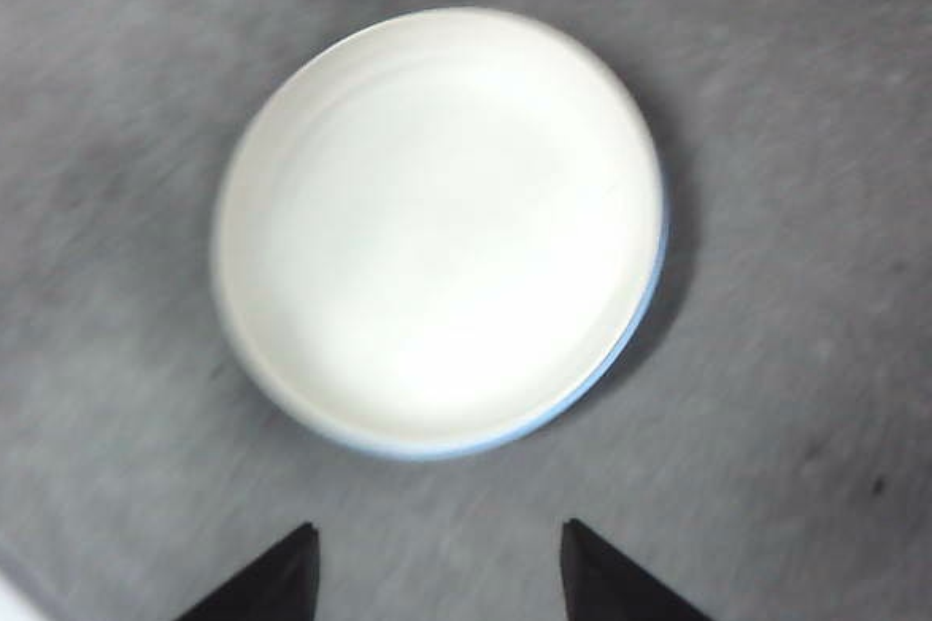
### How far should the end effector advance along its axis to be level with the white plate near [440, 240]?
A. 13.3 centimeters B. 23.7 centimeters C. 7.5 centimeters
B

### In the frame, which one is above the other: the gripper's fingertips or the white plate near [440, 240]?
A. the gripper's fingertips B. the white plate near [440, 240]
B

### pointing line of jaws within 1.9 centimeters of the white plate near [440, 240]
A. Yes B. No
A

